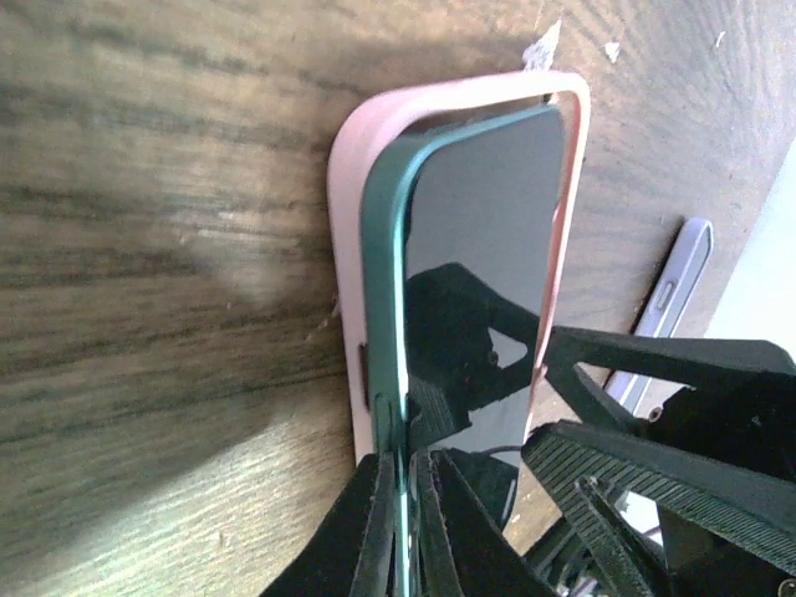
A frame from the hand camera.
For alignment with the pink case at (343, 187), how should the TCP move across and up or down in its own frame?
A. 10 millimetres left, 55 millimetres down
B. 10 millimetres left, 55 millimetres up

B

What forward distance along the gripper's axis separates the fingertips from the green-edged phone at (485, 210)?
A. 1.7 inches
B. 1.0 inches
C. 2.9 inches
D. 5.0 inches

B

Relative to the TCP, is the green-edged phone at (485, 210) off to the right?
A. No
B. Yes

B

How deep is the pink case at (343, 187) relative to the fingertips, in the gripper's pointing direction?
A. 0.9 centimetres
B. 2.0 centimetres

A

